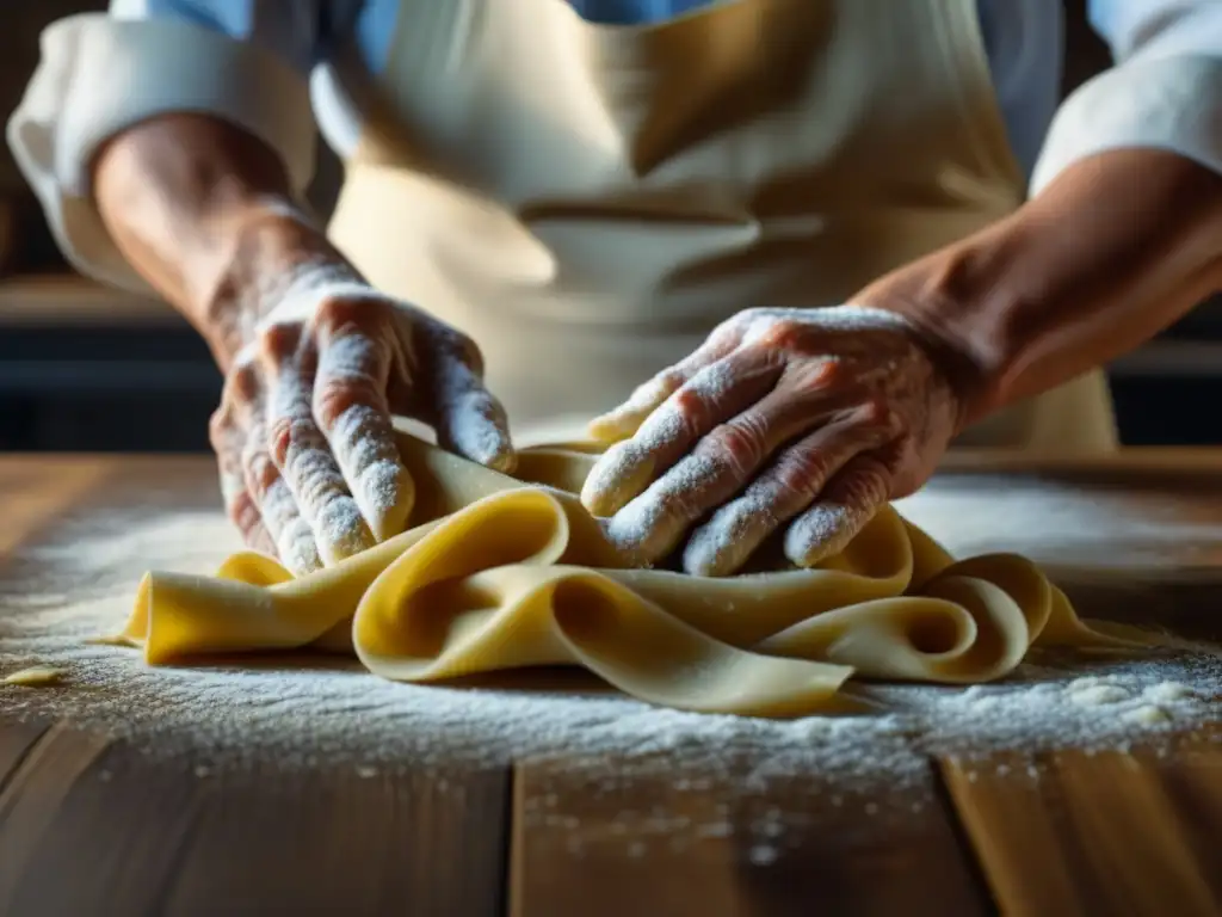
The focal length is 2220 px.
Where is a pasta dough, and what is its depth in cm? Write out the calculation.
Location: (612, 611)
Endpoints: (143, 582), (1111, 641)
Span in pixels = sqrt((1111 - 143)**2 + (641 - 582)**2) = 970 px
True span ~ 41.0 cm
Depth = focal length * true span / span in pixels = 2220 * 41.0 / 970 = 93.8 cm
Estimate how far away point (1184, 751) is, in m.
0.846
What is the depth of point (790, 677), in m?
0.878
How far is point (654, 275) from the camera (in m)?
1.338
